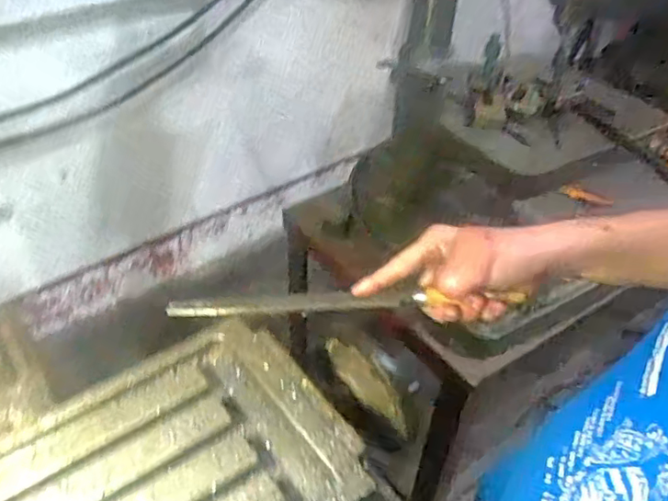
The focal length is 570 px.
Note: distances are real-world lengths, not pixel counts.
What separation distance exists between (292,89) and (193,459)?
60.71 inches

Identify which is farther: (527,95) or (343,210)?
(343,210)

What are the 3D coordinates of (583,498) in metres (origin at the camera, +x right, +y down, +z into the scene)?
(0.133, 0.134, 0.325)

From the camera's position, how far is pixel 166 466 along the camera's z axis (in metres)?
0.515

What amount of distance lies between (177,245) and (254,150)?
1.347 ft

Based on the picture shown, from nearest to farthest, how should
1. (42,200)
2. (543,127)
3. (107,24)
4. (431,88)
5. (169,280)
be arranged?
(543,127) → (431,88) → (107,24) → (42,200) → (169,280)

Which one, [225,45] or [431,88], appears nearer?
[431,88]

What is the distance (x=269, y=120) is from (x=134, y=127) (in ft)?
1.590

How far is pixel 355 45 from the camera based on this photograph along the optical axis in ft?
6.231

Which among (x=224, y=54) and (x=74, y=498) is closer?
(x=74, y=498)

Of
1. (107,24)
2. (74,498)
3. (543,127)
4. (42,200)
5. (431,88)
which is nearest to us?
(74,498)

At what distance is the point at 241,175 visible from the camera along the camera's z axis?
6.266ft

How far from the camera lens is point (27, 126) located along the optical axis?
1319mm

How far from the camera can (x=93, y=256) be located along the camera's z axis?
1673 millimetres

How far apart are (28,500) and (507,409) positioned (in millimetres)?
1227

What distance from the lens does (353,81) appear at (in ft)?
6.579

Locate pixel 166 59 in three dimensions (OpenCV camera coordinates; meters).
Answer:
(-0.446, -0.506, 1.481)

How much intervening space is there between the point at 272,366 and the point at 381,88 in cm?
166.5

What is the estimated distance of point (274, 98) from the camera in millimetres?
1856

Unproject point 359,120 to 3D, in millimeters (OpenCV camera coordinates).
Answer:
(85, -473, 2131)

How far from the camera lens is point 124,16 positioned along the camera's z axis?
1317 millimetres

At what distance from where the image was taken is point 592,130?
33.10 inches

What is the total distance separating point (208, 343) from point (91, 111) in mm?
1045
